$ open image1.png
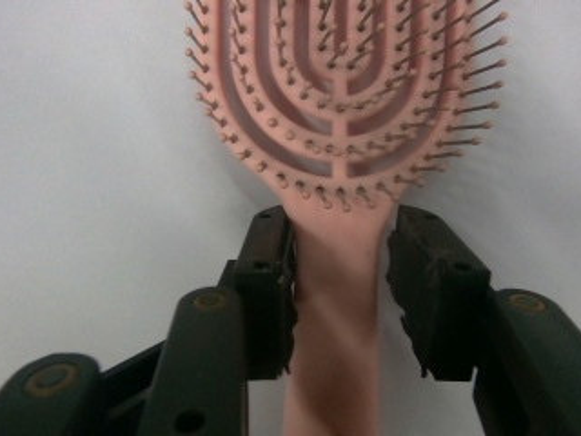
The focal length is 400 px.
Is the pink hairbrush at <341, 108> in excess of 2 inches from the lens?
Yes
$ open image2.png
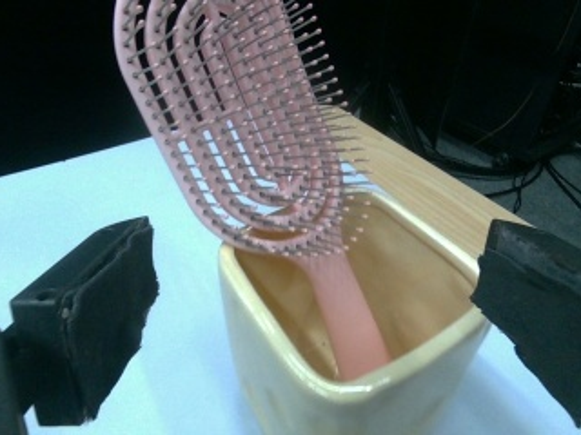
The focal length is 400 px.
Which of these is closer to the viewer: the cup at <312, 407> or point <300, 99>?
cup at <312, 407>
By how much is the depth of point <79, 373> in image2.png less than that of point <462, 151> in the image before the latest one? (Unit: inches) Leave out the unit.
2.0
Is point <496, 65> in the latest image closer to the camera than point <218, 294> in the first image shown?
No
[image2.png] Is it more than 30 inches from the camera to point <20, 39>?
No
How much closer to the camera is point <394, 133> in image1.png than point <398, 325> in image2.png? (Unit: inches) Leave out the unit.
4.6
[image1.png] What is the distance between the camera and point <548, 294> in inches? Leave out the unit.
4.8
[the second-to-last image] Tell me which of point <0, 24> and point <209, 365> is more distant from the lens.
point <0, 24>
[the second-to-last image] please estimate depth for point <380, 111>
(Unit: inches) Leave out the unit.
3.3
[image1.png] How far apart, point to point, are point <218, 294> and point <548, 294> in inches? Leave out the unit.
4.3
